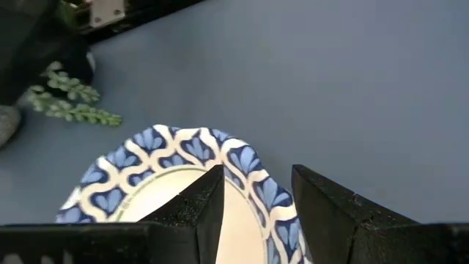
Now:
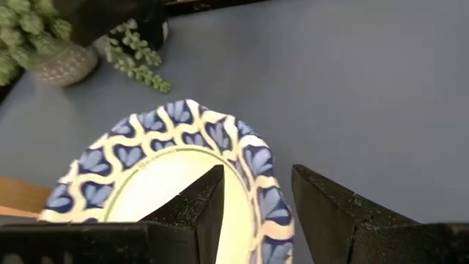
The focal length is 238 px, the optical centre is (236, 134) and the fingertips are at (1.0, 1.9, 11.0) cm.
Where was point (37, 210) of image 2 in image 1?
out of view
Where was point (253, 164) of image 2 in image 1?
[241, 164]
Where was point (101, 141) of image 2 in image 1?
[75, 197]
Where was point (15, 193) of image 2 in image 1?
out of view
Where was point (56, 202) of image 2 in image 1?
out of view
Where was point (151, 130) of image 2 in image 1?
[125, 167]
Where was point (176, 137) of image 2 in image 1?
[153, 165]
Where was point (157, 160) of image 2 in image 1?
[140, 194]
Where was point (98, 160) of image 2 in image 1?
[77, 217]
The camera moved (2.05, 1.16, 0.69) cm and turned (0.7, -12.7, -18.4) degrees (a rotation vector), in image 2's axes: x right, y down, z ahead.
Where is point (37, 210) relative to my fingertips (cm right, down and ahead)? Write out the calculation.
In image 1: out of view, so can't triangulate
Estimated depth ≈ 18.9 cm
Right of the camera ≈ -16.1 cm
Down from the camera ≈ 6.1 cm
Offset = (right, down, depth) − fingertips = (-16.1, 6.1, 18.9) − (1.0, 1.9, 11.0) = (-17.1, 4.2, 7.9) cm
Is that point where the fingertips would close? no
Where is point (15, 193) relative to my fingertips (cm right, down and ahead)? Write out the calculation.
In image 1: out of view, so can't triangulate
Estimated depth ≈ 17.3 cm
Right of the camera ≈ -16.3 cm
Down from the camera ≈ 4.4 cm
Offset = (right, down, depth) − fingertips = (-16.3, 4.4, 17.3) − (1.0, 1.9, 11.0) = (-17.3, 2.5, 6.3) cm
Is that point where the fingertips would close? no
